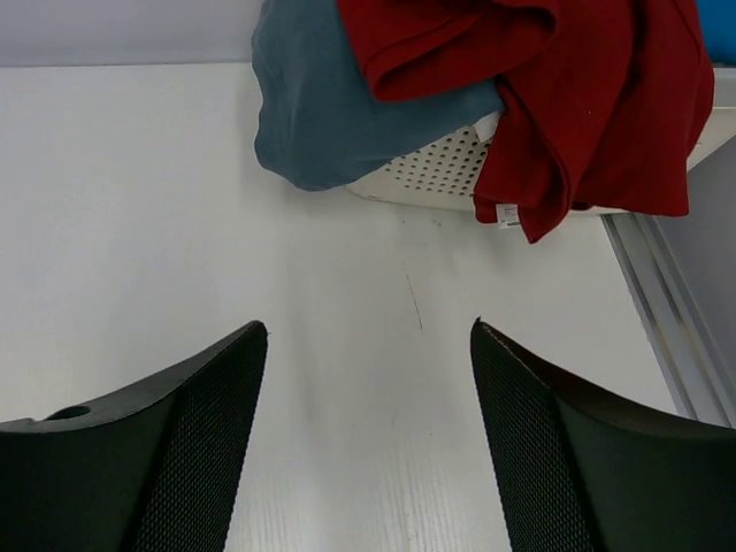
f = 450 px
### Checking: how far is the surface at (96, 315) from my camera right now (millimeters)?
370 mm.

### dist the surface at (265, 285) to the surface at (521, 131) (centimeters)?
24.5 cm.

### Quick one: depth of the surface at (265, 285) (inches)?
15.6 in.

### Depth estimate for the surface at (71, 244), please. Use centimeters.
39.4 cm.

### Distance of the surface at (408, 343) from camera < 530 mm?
Yes.

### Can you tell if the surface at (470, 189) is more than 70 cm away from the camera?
No.

